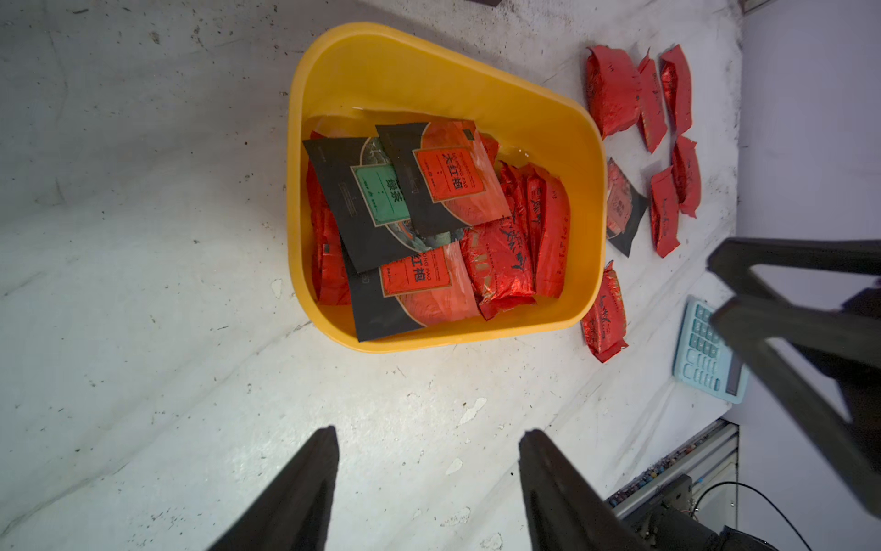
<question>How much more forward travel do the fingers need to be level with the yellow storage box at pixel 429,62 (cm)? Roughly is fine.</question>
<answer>Looks like 15 cm.</answer>
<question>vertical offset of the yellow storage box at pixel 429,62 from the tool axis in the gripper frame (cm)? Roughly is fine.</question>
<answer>It's 11 cm up in the gripper's frame.</answer>
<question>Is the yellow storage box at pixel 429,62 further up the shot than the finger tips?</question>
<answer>Yep.</answer>
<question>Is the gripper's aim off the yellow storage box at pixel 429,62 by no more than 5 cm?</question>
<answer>Nope</answer>
